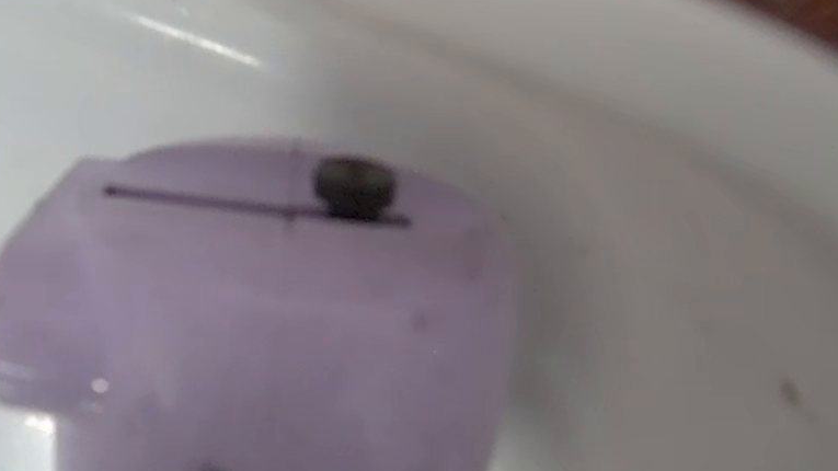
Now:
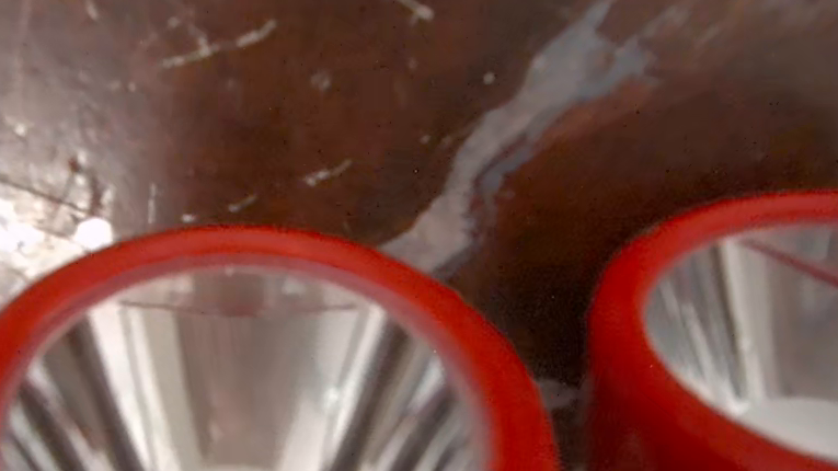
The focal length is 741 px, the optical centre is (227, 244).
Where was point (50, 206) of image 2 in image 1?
out of view
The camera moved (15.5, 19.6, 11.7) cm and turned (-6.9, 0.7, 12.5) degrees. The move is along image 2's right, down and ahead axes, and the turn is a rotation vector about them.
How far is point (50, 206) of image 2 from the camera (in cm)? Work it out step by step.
Match in image 1: out of view, so can't triangulate
Depth by eye ≈ 9.3 cm
